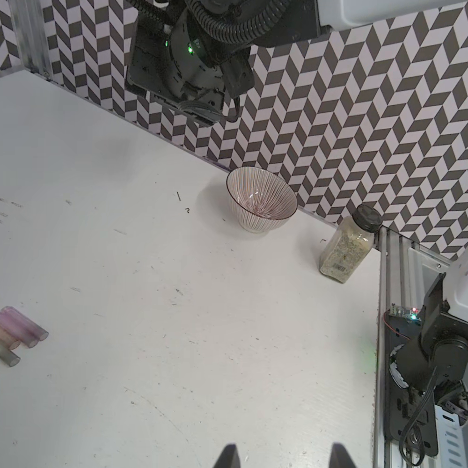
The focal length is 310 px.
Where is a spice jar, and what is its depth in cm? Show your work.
Position in the image: (350, 246)
Edge pixels: (334, 233), (368, 253)
Size in pixels = √((368 - 334)² + (253 - 233)²) = 39 px
True size ≈ 5.6 cm
Depth = focal length · true size / size in pixels = 310 · 5.6 / 39 = 44.5 cm
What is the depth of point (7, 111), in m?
0.480
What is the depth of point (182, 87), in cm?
30.7
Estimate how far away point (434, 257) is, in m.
0.661
